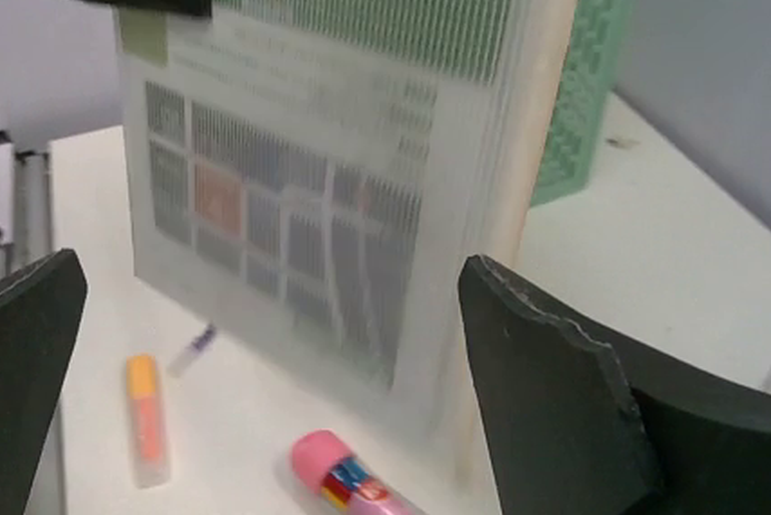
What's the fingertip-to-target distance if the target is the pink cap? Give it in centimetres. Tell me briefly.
Looks like 41.4 centimeters.

